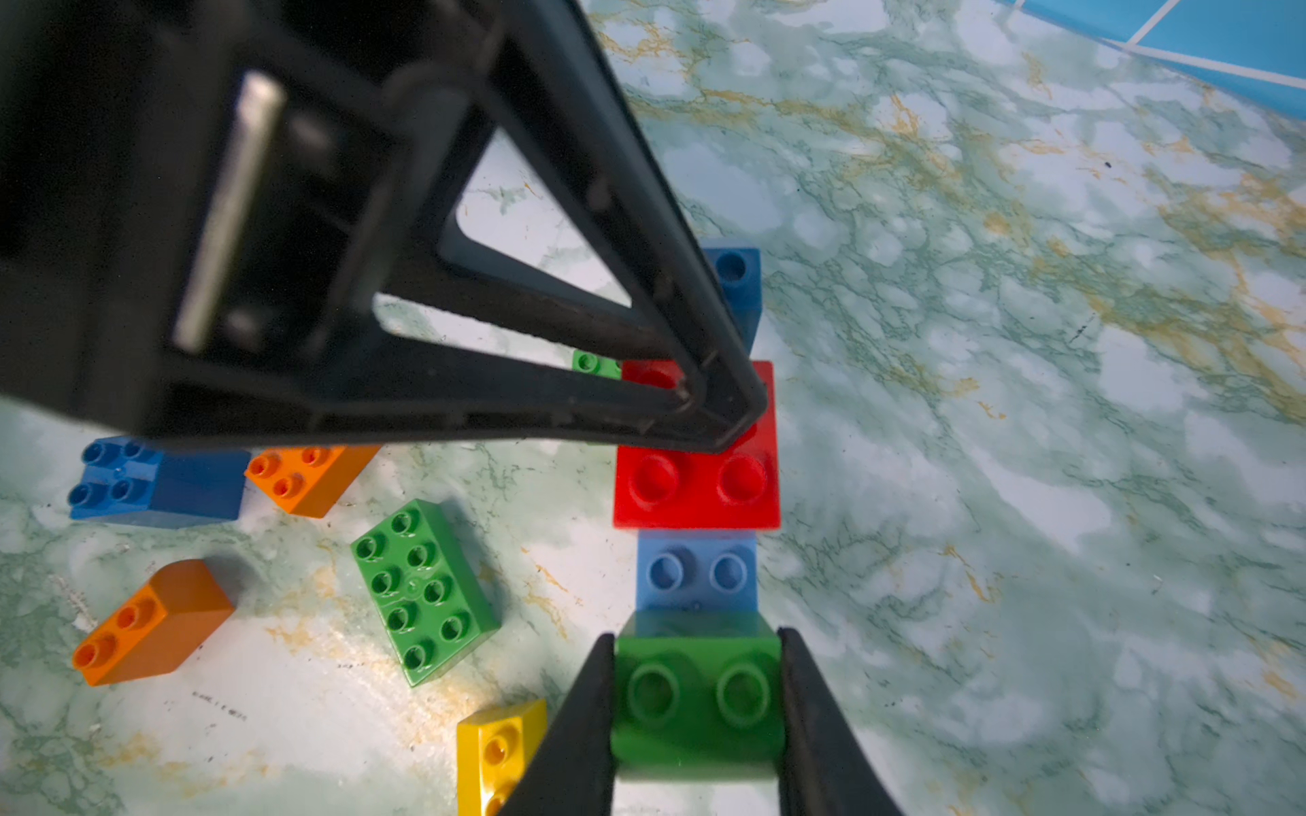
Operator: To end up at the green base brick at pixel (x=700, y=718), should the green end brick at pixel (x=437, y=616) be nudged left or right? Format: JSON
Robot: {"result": "right"}
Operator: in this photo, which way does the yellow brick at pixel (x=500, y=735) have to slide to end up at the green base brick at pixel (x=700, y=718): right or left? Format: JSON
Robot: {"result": "right"}
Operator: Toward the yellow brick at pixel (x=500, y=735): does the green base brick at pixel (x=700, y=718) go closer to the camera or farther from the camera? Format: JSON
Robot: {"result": "farther"}
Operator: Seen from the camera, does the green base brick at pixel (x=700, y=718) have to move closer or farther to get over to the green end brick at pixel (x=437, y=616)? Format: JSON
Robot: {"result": "farther"}
